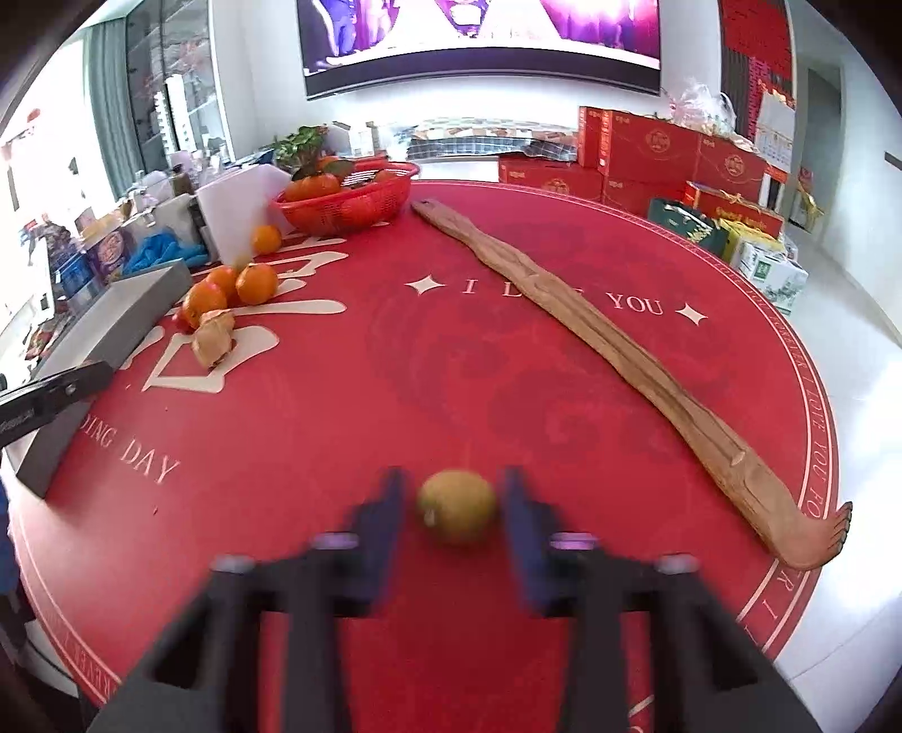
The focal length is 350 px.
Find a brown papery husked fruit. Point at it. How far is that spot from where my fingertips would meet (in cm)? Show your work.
Where the fingertips would meet: at (456, 481), depth ≈ 12.9 cm
Brown papery husked fruit: at (455, 502), depth ≈ 10.7 cm
Ahead = object depth - fingertip depth = 10.7 - 12.9 = -2.2 cm
Right of the fingertips ≈ 0.0 cm
Down from the fingertips ≈ 0.1 cm
Straight-line distance = sqrt(ahead^2 + right^2 + down^2) = sqrt((-2.2)^2 + 0.0^2 + 0.1^2) = 2.2 cm
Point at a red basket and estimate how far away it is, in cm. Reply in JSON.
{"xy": [352, 210], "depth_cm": 29.7}
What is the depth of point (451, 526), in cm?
10.6
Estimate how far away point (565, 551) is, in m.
0.074
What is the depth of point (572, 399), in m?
0.159
